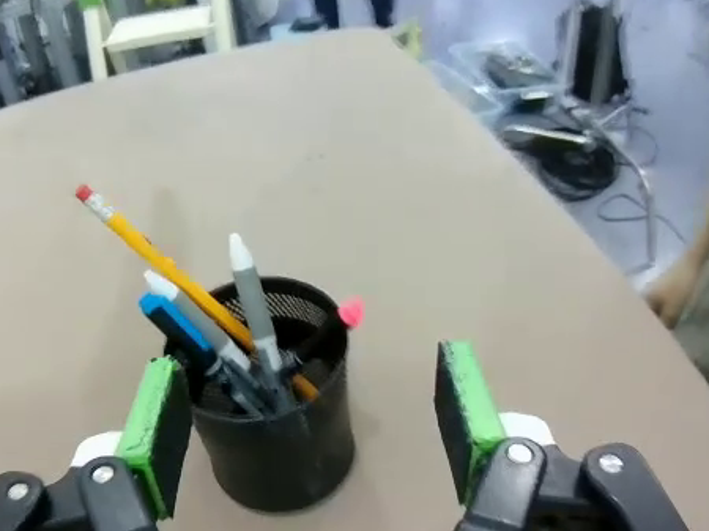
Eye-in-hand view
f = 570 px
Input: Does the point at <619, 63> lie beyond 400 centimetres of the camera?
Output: Nope
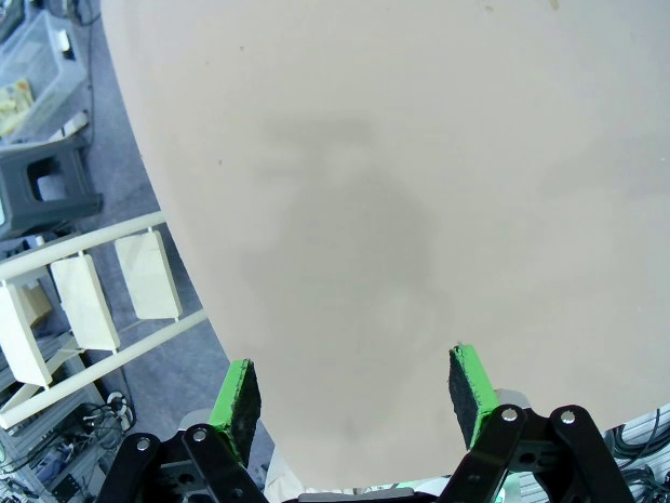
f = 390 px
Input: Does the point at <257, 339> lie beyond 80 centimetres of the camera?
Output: Nope
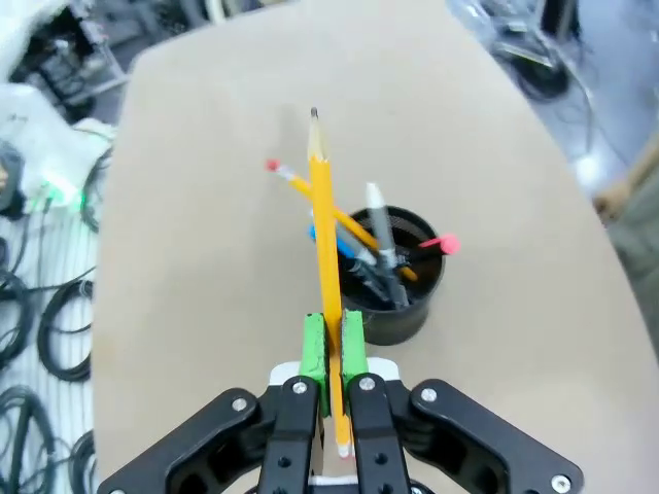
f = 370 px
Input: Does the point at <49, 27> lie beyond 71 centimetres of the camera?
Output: Yep
